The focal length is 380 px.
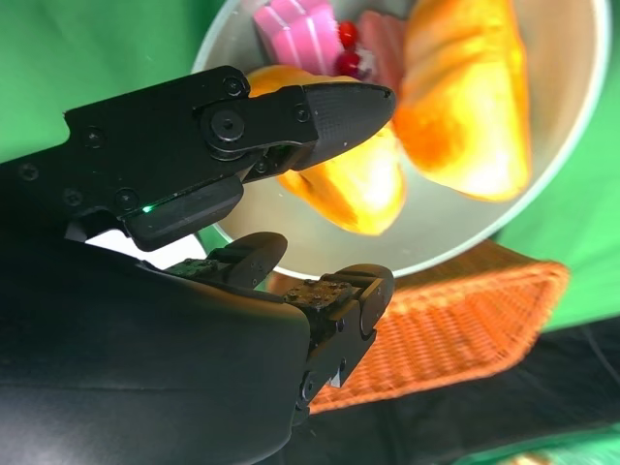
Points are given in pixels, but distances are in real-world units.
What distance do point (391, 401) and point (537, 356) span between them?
34.0cm

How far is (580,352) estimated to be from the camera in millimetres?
820

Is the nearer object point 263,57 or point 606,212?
point 263,57

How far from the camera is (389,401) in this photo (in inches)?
31.62

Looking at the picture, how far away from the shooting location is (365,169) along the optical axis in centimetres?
18.4

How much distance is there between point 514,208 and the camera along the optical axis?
249 millimetres

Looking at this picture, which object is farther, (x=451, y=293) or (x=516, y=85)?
(x=451, y=293)

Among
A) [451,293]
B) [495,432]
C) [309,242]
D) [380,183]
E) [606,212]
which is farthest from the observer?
[495,432]

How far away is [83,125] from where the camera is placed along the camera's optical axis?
6.8cm

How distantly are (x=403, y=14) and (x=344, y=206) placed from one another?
119 mm

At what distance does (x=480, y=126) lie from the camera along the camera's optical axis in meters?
0.14

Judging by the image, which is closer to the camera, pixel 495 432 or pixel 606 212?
pixel 606 212

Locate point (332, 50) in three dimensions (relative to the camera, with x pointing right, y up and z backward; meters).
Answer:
(0.010, 0.095, -0.198)

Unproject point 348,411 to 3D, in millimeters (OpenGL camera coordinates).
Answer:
(73, -383, -800)

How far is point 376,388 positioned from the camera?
1.387ft

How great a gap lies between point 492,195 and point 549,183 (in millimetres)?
242

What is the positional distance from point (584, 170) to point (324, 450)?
692 mm

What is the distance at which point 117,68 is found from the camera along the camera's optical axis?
22.2 centimetres

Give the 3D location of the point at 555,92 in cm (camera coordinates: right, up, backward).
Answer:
(14.0, 8.1, -21.6)

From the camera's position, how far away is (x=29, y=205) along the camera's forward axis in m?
0.06

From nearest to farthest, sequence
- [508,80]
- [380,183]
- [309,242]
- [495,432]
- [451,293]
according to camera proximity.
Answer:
[508,80] → [380,183] → [309,242] → [451,293] → [495,432]

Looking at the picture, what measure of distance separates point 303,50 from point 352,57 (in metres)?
0.03

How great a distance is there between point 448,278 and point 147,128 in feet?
0.88
